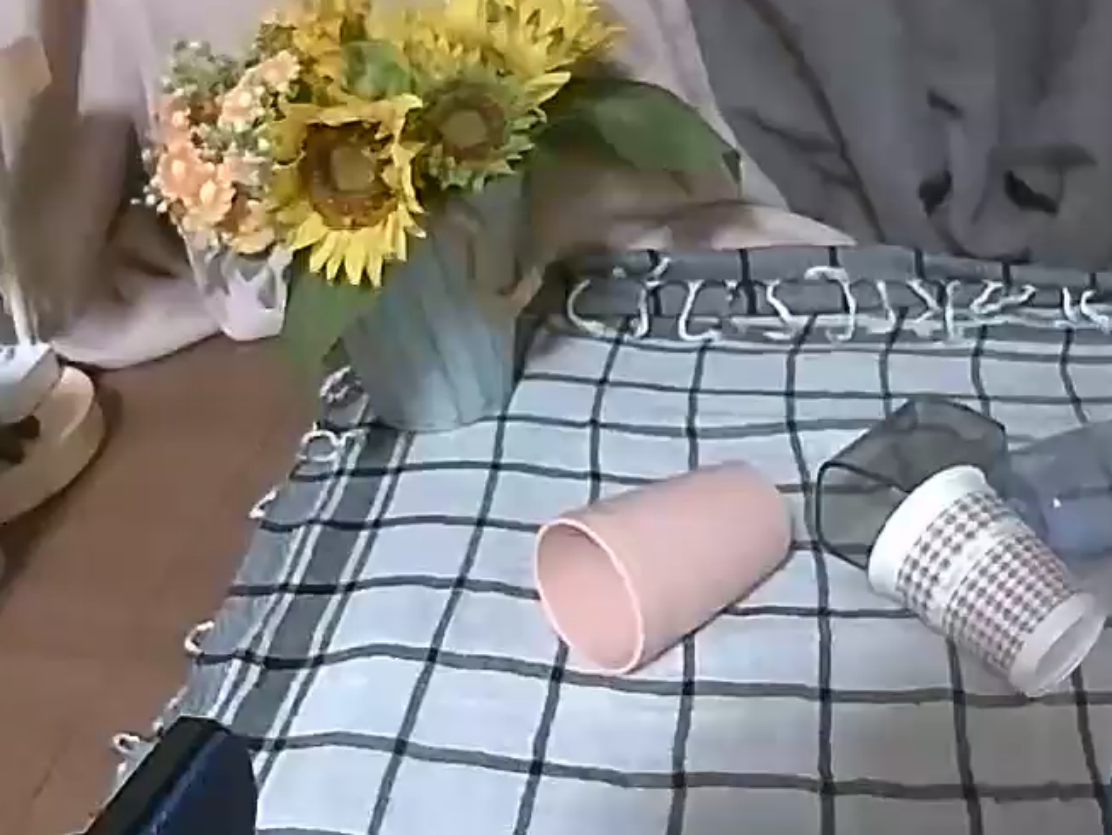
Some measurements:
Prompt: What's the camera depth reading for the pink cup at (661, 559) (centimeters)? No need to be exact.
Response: 43

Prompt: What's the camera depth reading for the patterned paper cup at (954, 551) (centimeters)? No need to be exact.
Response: 44

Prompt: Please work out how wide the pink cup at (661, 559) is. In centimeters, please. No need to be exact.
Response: 6

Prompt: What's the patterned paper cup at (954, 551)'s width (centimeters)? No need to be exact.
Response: 6

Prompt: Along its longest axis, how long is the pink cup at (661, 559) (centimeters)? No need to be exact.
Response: 12

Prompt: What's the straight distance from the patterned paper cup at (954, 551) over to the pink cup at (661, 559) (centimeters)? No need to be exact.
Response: 13

